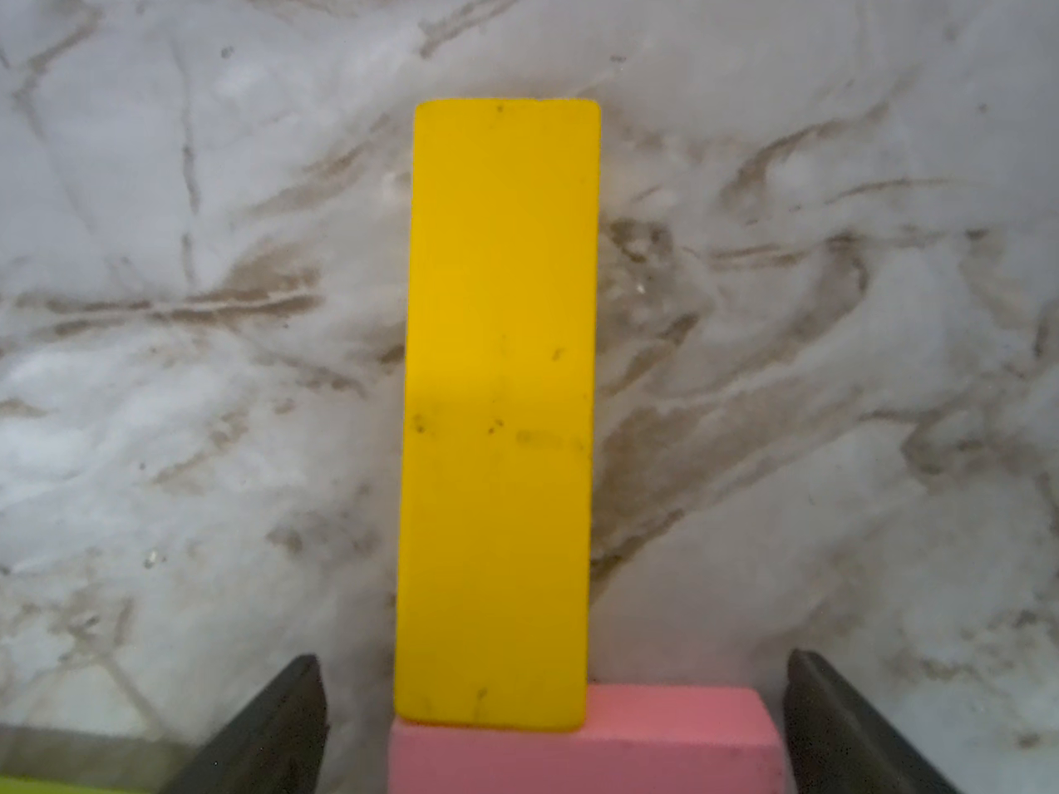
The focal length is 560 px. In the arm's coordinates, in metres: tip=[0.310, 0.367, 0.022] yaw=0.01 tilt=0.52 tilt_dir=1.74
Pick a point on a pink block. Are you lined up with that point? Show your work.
Pink block: at (649, 790)
Where the gripper would land: (561, 685)
Offset right in the image ≈ 0.014 m
Offset up in the image ≈ -0.010 m
Image right, in the arm's axes = (cos(yaw), sin(yaw)) = (cos(0.01), sin(0.01)) = (1.000, 0.010)
Image up, in the arm's axes = (-sin(yaw), cos(yaw)) = (-0.010, 1.000)
Move = offset right × image right + offset up × image up = 0.014 × (1.000, 0.010) + (-0.010) × (-0.010, 1.000) = (0.014, -0.010) m
New position = tip + move = (0.310, 0.367) + (0.014, -0.010) = (0.324, 0.357) m
Length of the move = √(0.014² + (-0.010)²) = 0.017 m
Lined up (within 0.02 m)? 0.017 < 0.02, so yes
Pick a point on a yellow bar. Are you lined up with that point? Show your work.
Yellow bar: at (495, 544)
Where the gripper would land: (561, 685)
Offset right in the image ≈ -0.010 m
Offset up in the image ≈ 0.024 m
Image right, in the arm's axes = (cos(yaw), sin(yaw)) = (cos(0.01), sin(0.01)) = (1.000, 0.010)
Image up, in the arm's axes = (-sin(yaw), cos(yaw)) = (-0.010, 1.000)
Move = offset right × image right + offset up × image up = -0.010 × (1.000, 0.010) + 0.024 × (-0.010, 1.000) = (-0.010, 0.024) m
New position = tip + move = (0.310, 0.367) + (-0.010, 0.024) = (0.300, 0.391) m
Length of the move = √((-0.010)² + 0.024²) = 0.026 m
Lined up (within 0.02 m)? 0.026 ≥ 0.02, so no
